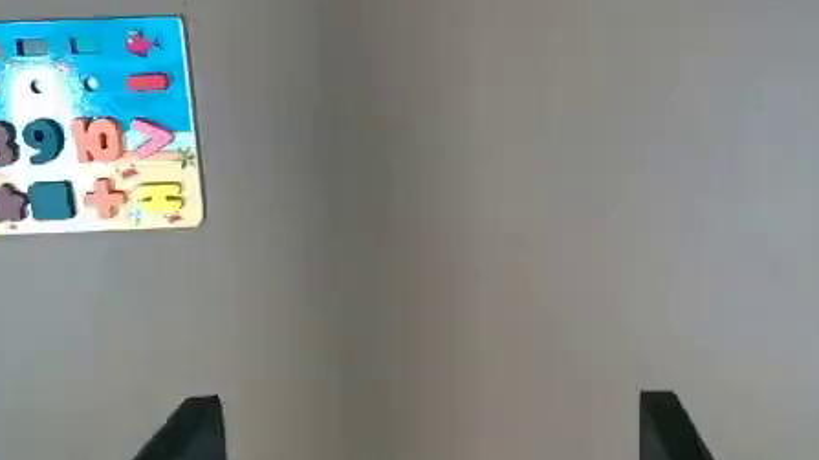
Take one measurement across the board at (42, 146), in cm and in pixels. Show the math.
Real size ≈ 18.0 cm
Opposite edges: (37, 21), (46, 232)
Apparent size = √((46 - 37)² + (232 - 21)²) = 211 px
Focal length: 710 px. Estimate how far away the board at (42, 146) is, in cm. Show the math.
Depth = focal length · real size / apparent size = 710 · 18.0 / 211 = 60.6 cm
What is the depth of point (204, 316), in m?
0.628
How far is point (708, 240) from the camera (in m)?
0.620
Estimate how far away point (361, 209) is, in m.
0.613
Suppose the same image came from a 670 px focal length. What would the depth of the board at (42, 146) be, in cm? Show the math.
Depth = focal length · real size / apparent size = 670 · 18.0 / 211 = 57.2 cm
